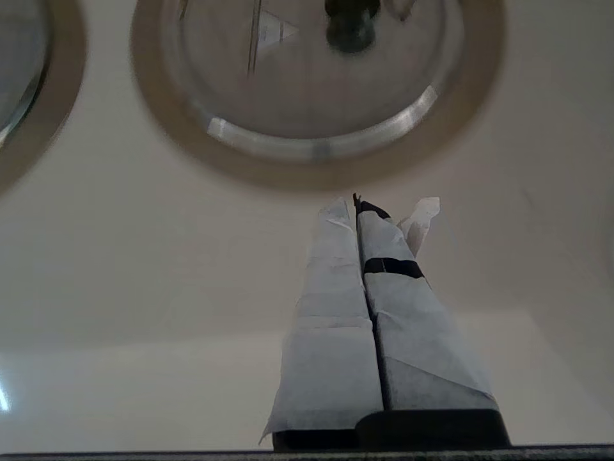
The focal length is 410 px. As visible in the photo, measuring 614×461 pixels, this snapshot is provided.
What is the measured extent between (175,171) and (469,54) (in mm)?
251

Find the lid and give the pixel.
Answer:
(320, 97)

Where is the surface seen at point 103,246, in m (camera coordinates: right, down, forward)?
(-0.156, 0.012, 0.320)

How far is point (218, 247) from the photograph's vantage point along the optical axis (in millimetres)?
311

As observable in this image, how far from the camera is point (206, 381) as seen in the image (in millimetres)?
289

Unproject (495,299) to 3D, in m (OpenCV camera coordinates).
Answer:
(0.132, 0.048, 0.281)

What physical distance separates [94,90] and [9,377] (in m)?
0.234

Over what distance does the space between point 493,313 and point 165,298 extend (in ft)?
0.766

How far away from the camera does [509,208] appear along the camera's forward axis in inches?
11.55

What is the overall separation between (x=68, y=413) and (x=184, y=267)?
0.128 m

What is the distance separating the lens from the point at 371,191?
1.010 feet

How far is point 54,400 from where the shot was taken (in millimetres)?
295

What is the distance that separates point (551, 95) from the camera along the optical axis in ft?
1.012

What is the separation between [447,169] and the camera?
0.305m

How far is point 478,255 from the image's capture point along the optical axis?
0.288 metres
